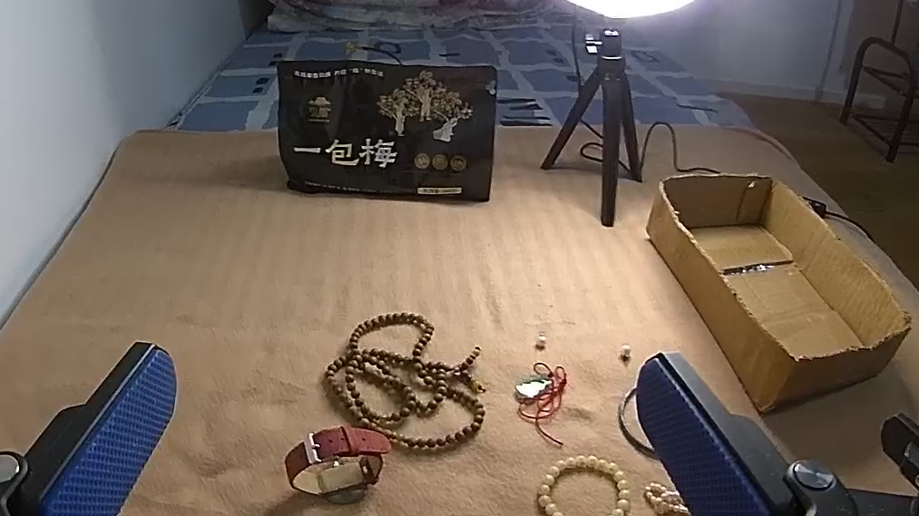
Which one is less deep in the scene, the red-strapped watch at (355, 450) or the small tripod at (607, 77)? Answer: the red-strapped watch
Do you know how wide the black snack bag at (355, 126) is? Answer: about 0.143 meters
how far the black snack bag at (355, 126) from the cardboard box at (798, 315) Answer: about 0.496 meters
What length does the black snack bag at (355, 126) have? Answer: about 0.233 meters
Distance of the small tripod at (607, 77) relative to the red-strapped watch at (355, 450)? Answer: about 0.454 meters
